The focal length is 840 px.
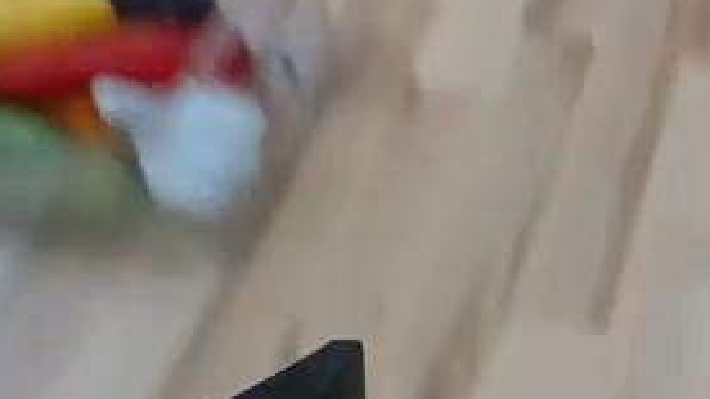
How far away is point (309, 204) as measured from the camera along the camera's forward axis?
1.336 ft

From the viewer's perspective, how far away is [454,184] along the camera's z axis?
0.393m

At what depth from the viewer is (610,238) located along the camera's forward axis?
0.356 metres

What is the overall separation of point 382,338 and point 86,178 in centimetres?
15.0

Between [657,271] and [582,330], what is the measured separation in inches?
1.67

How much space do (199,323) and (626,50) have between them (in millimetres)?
244

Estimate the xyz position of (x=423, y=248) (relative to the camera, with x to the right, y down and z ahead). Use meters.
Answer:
(0.031, 0.022, 0.378)

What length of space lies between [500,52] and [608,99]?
0.210 feet

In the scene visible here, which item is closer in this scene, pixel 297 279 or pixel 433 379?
pixel 433 379

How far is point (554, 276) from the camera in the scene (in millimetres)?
353

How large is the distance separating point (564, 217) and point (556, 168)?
0.028 meters

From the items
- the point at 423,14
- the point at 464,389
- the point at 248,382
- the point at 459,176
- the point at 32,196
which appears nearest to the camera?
the point at 464,389

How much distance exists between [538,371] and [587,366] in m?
0.020

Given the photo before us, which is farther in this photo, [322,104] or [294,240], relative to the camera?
[322,104]

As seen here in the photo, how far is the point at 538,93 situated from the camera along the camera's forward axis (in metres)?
0.410

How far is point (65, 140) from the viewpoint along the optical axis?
1.347ft

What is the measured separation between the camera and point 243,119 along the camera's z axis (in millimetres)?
397

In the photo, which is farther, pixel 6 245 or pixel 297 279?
pixel 6 245

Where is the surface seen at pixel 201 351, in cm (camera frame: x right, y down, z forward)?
(-6.4, 6.6, 37.8)

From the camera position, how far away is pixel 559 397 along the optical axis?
1.060 feet

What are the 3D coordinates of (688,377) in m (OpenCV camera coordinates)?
(0.132, 0.071, 0.313)

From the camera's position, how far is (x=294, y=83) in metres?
0.452

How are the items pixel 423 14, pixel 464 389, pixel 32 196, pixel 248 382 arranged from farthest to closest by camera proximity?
pixel 423 14 → pixel 32 196 → pixel 248 382 → pixel 464 389
